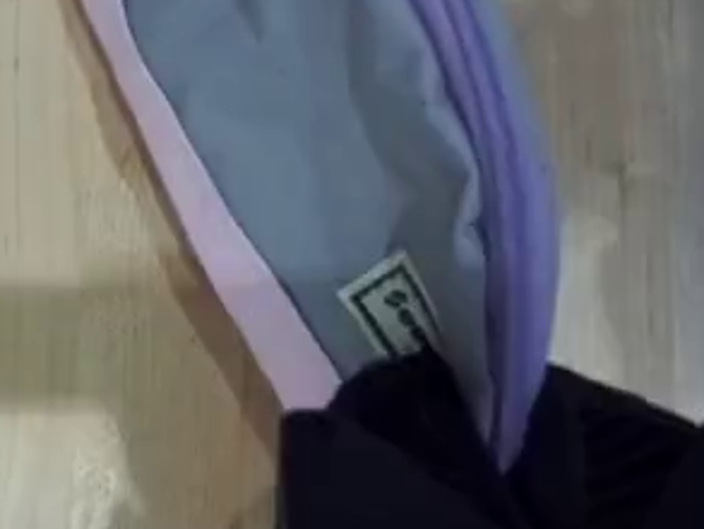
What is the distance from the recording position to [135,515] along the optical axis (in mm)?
230

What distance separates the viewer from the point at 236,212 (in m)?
0.212

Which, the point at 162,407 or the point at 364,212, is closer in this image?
the point at 364,212

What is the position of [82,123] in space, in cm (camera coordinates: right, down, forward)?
(-7.7, -4.0, 24.5)

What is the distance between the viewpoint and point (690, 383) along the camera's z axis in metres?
0.285

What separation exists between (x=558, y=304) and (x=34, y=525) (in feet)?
0.548

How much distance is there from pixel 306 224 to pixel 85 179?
76mm

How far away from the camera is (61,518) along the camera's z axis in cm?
22.5

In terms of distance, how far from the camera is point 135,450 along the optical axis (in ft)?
0.765

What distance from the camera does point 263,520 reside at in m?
0.240

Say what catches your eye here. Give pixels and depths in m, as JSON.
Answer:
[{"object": "bag", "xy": [320, 135], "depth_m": 0.202}]

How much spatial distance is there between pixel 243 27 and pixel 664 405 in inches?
6.85

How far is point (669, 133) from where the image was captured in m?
0.299

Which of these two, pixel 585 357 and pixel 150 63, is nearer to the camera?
pixel 150 63

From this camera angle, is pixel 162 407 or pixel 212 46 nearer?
pixel 212 46

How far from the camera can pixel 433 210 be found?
0.188 meters

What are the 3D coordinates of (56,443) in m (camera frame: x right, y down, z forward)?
(-0.080, 0.048, 0.228)

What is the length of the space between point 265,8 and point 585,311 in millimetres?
140
